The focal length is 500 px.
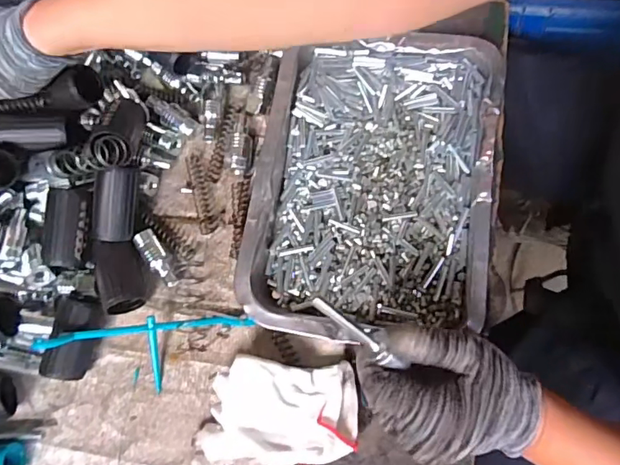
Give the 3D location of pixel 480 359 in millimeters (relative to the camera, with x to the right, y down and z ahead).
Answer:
(107, 79, 310)

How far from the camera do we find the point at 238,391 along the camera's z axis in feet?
1.222

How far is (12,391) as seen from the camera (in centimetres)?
42.1

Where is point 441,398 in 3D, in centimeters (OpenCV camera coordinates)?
(7.8, 9.7, 29.4)

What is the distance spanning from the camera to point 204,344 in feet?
1.360

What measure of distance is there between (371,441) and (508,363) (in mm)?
120

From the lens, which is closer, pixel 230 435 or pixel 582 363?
pixel 230 435

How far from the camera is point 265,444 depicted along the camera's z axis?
1.212 feet

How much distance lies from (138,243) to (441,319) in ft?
0.833

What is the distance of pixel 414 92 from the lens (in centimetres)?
40.8

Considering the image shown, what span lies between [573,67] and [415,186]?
323 mm

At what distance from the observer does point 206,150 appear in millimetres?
454

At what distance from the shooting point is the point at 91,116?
45.1cm

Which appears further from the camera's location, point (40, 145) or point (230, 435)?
point (40, 145)

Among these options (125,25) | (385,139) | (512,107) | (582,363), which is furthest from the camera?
(512,107)

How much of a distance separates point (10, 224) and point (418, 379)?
36.6 centimetres

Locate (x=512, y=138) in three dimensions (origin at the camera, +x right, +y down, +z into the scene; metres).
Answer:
(0.255, -0.119, 0.612)

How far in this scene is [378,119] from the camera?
415 millimetres

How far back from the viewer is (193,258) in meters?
0.428

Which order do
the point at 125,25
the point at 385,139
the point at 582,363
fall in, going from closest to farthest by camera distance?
the point at 125,25 < the point at 385,139 < the point at 582,363

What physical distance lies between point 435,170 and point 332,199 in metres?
0.087

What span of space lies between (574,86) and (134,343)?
554 mm

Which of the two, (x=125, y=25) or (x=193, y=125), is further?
(x=193, y=125)
